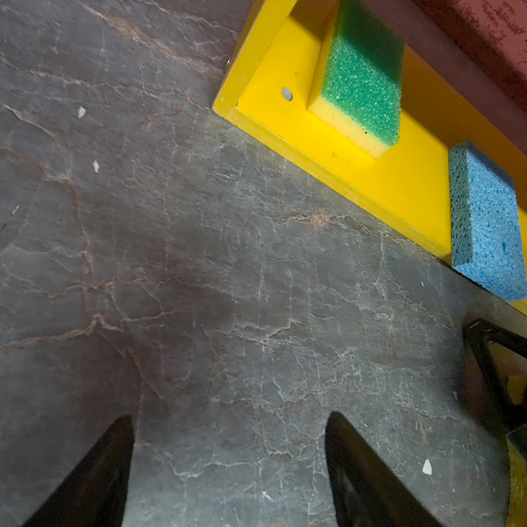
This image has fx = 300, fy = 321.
Is the green-topped sponge left or right of the robot hand? Tell me briefly.
Answer:
From what I can see, right.
Compute the distance along the gripper's forward axis from the finger tips to the green-topped sponge. Tell me briefly.
Answer:
About 18 centimetres.
Robot, how far up or down in your own frame do you need to shift to line up with the green-topped sponge? Tell me briefly.
Answer:
10 centimetres up relative to the gripper axis.
